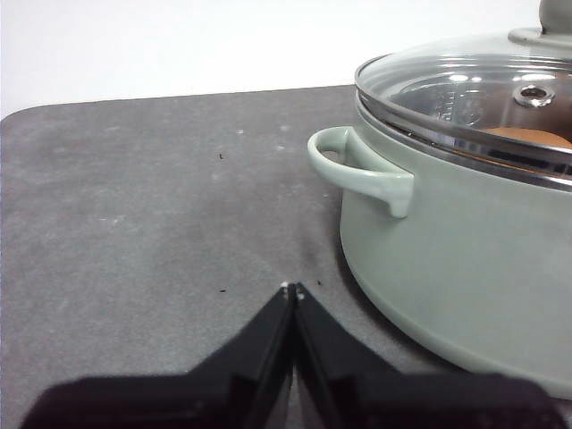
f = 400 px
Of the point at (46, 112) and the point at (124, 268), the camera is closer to the point at (124, 268).
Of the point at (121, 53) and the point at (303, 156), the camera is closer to the point at (303, 156).
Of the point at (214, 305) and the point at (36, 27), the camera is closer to the point at (214, 305).
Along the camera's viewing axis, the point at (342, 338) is 3.6 inches out.
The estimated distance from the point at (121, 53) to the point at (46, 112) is 6.2 inches.
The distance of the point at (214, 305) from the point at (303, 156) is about 10.3 inches.
